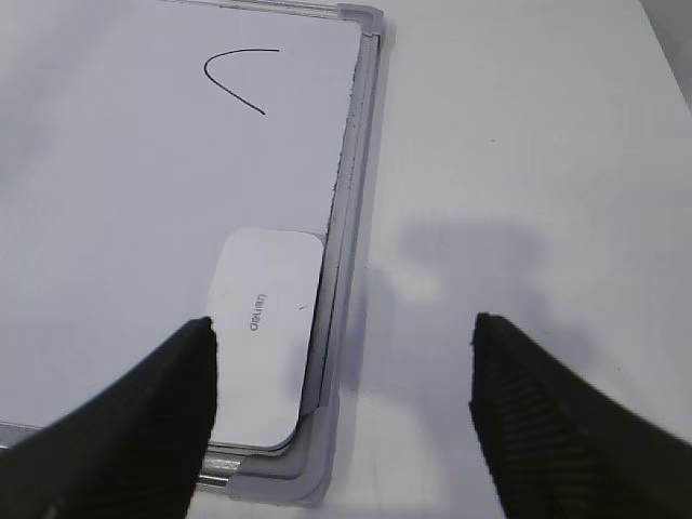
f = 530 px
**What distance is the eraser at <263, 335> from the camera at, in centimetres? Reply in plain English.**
From the viewpoint of this photo, the eraser at <263, 335> is 28.6 cm away.

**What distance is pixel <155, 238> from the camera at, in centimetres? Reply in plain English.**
From the viewpoint of this photo, pixel <155, 238> is 36.6 cm away.

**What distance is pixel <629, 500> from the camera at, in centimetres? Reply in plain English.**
From the viewpoint of this photo, pixel <629, 500> is 6.1 cm away.

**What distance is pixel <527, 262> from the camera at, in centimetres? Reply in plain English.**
From the viewpoint of this photo, pixel <527, 262> is 37.2 cm away.

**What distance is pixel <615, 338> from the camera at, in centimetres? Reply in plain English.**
From the viewpoint of this photo, pixel <615, 338> is 34.1 cm away.

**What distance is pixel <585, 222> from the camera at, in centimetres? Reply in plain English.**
From the viewpoint of this photo, pixel <585, 222> is 39.6 cm away.

